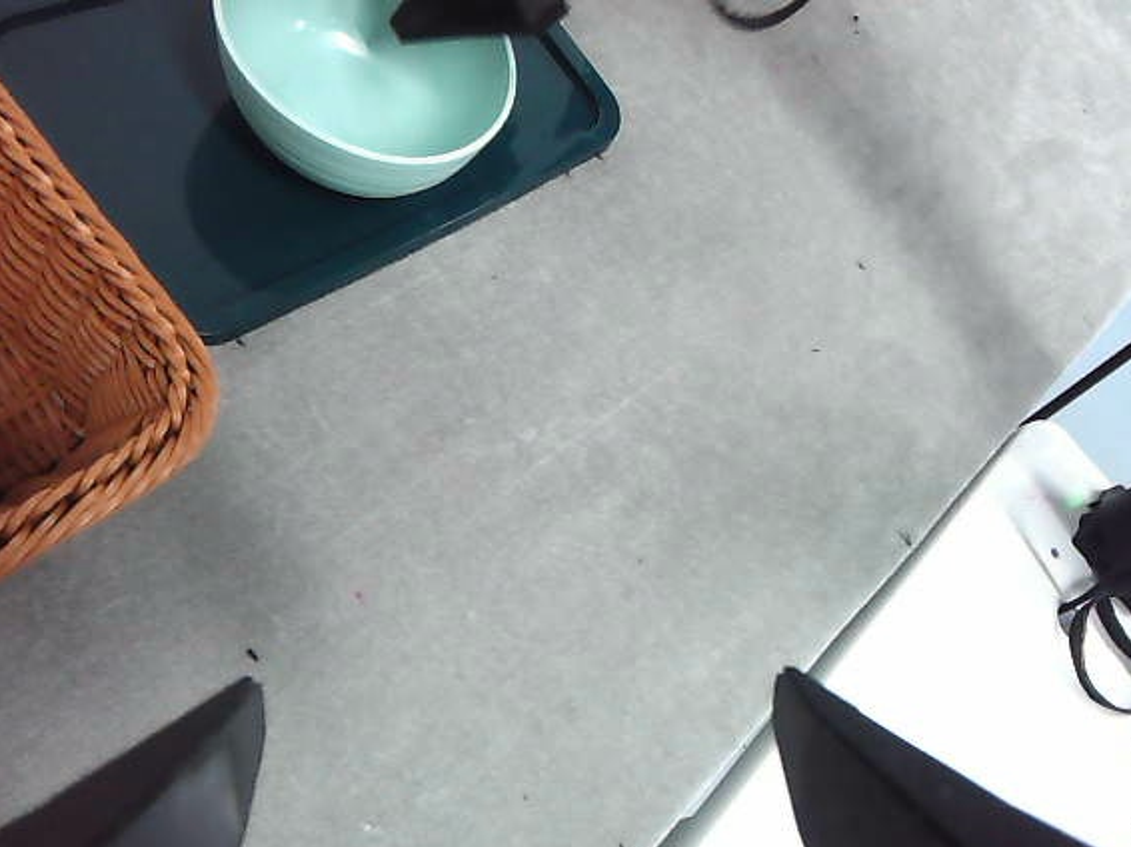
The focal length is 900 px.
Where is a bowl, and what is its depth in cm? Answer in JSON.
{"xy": [376, 114], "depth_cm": 41.0}
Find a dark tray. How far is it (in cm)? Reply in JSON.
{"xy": [118, 78], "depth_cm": 37.4}
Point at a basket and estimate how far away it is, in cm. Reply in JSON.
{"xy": [74, 394], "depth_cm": 31.0}
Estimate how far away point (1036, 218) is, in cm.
59.7
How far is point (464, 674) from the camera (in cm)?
34.7
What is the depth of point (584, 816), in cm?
34.6
